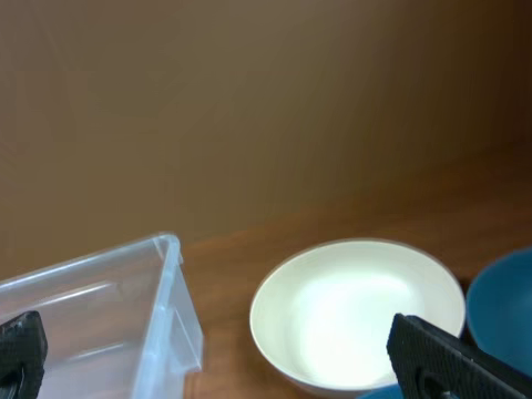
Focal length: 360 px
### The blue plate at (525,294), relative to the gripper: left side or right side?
Right, that's it.

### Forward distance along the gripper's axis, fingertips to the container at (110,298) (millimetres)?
283 mm.

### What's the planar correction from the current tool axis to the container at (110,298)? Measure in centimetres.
The alignment correction needed for the container at (110,298) in the gripper's own frame is 14.7 cm to the left and 22.9 cm down.

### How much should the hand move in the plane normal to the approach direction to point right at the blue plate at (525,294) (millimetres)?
You'd move 281 mm to the right and 151 mm down.

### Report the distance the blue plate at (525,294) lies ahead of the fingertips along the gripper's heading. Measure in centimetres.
19.8 cm along the approach axis.

